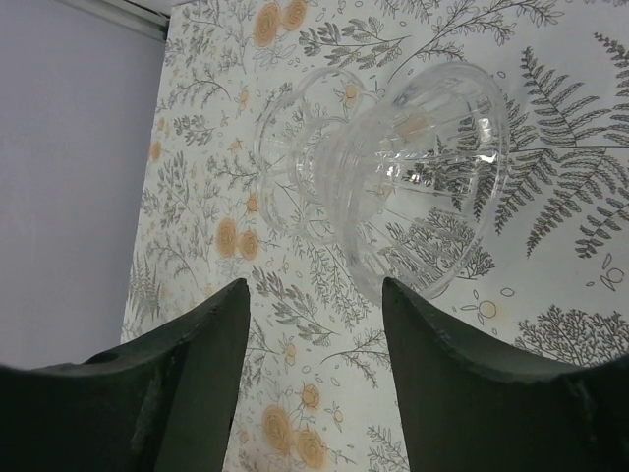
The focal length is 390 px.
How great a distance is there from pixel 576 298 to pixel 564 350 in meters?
0.03

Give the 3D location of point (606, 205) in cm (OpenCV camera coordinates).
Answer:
(12.5, -1.5, 16.5)

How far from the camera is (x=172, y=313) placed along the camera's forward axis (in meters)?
0.47

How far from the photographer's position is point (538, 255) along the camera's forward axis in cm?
18.4

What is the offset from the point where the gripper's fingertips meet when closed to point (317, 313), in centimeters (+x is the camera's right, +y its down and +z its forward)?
(0.1, 3.5, 14.0)

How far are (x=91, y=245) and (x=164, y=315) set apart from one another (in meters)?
0.23

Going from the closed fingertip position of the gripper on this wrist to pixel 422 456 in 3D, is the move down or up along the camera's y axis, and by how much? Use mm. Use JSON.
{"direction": "down", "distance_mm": 34}

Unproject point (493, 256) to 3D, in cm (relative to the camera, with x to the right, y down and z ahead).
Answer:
(9.1, 0.8, 19.8)

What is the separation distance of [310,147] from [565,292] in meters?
0.20

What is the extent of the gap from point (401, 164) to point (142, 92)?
0.51 metres

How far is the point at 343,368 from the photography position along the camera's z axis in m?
0.27

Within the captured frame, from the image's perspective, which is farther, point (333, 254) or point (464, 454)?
point (333, 254)

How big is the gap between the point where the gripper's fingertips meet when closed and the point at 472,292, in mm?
102

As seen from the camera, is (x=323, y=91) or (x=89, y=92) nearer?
(x=323, y=91)

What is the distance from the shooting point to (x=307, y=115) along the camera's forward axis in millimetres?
305

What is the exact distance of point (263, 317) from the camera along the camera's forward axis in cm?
33.7

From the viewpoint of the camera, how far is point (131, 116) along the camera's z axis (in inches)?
23.10

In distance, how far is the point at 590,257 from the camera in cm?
16.8

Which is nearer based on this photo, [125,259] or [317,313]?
[317,313]

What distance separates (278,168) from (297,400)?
0.623ft

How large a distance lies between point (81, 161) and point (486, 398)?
2.118 feet

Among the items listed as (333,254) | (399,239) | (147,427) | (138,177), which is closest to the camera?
(147,427)

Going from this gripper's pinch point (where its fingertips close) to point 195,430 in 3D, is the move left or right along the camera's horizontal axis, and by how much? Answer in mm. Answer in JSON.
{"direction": "left", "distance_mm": 25}

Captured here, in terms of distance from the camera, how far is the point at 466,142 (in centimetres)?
21.1

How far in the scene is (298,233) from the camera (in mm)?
308

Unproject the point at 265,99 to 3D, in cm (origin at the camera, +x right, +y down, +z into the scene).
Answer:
(-4.7, -12.6, 34.5)

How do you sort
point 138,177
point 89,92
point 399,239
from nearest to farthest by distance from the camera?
point 399,239 < point 89,92 < point 138,177
